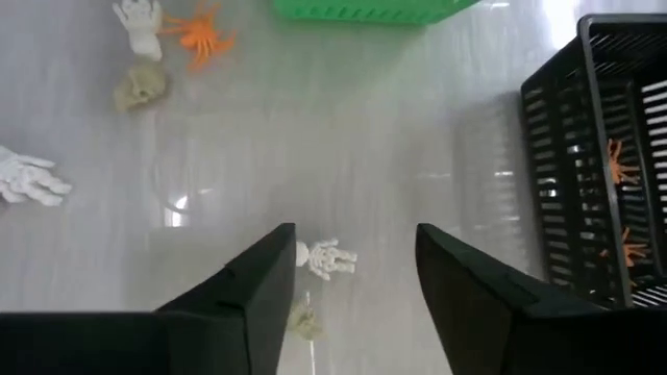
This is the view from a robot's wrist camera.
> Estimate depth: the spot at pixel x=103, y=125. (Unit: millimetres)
150
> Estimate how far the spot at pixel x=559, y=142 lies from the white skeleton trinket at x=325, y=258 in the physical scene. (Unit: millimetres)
131
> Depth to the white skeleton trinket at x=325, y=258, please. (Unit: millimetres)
161
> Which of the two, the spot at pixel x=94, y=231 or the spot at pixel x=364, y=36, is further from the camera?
spot at pixel x=364, y=36
